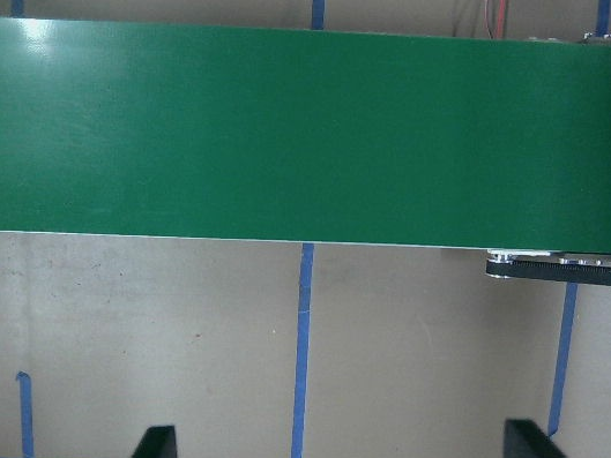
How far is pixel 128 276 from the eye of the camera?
46.5cm

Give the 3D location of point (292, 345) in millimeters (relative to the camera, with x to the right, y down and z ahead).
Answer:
(-11, 105, 481)

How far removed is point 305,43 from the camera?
375 mm

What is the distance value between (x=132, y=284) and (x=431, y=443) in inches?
12.26

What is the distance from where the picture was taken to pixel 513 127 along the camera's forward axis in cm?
39.0

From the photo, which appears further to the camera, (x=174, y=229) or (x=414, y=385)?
(x=414, y=385)

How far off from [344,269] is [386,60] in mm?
181

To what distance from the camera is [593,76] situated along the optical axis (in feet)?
1.27

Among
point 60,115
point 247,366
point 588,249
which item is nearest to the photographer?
point 60,115

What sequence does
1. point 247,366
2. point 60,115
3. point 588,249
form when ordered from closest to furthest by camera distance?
point 60,115
point 588,249
point 247,366

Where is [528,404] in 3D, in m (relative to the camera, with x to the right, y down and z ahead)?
(0.207, 0.163, 0.499)

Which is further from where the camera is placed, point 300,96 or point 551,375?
point 551,375

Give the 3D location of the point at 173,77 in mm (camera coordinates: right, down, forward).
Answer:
(-92, -105, 375)

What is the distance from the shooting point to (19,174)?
0.38 meters

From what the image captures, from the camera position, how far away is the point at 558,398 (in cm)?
50.0

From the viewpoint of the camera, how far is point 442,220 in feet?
1.30

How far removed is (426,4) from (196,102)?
21.0cm

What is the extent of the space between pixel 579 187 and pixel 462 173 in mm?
88

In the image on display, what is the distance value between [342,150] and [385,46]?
7.7 cm

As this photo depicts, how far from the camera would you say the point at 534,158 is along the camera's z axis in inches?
15.48

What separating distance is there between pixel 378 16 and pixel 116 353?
0.37 metres

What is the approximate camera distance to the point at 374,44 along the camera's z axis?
0.38m
